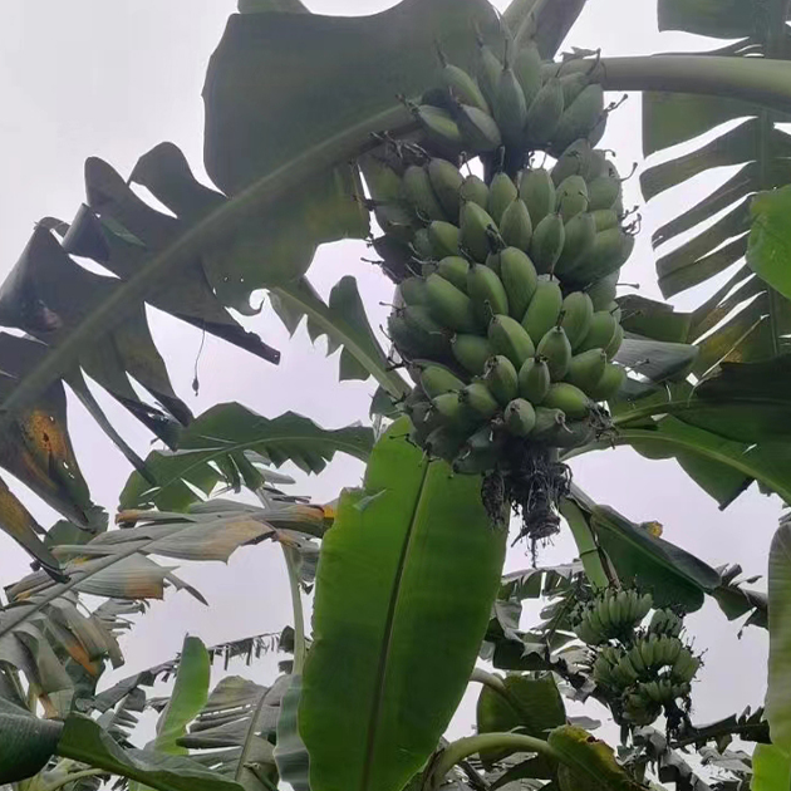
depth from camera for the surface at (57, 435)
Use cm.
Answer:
I'd say 243.0 centimetres.
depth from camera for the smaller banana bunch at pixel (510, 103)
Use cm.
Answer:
I'd say 218.4 centimetres.
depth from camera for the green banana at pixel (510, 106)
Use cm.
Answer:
I'd say 218.4 centimetres.
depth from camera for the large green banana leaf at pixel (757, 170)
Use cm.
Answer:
I'd say 304.5 centimetres.
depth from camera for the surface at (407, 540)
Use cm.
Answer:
I'd say 247.1 centimetres.
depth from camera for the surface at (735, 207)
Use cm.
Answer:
I'd say 310.0 centimetres.
